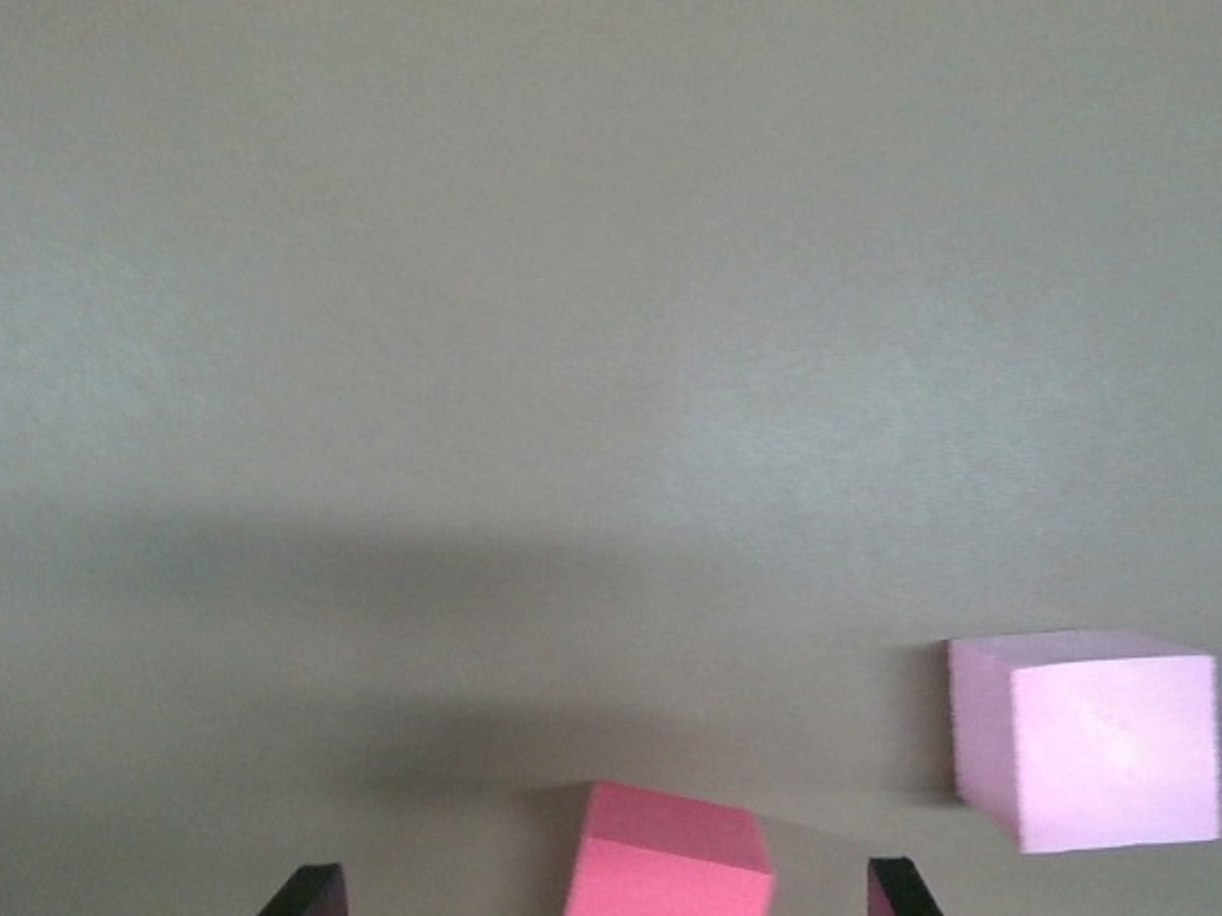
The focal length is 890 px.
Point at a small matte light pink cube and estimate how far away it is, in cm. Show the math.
Pixel: (1081, 729)
Edges: (954, 747), (1217, 732)
Apparent size = sqrt((1217 - 954)**2 + (747 - 732)**2) = 263 px
Actual size ~ 8.4 cm
Distance = focal length * actual size / apparent size = 890 * 8.4 / 263 = 28.4 cm
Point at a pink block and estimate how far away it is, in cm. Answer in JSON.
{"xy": [674, 878], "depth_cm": 27.0}
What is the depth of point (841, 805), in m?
0.330
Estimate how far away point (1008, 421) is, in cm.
32.2
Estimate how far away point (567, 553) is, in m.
0.323
